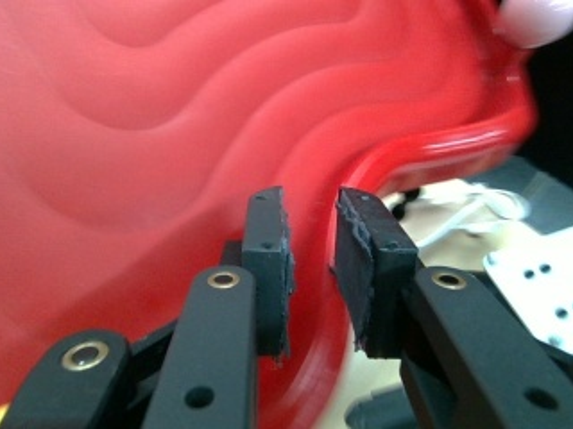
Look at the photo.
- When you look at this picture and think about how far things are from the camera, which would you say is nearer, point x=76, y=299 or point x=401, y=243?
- Between point x=76, y=299 and point x=401, y=243, the one that comes first in depth is point x=401, y=243.
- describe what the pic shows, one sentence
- A dark two-finger gripper is positioned around the edge of a wavy red plastic piece, with a white cable and a white plate with holes in the background.
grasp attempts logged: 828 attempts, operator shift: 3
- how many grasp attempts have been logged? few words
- 828 attempts
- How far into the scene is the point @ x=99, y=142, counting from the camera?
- The point @ x=99, y=142 appears at a camera distance of 0.126 m.
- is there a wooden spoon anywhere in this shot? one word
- No
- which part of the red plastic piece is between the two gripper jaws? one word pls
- Rim
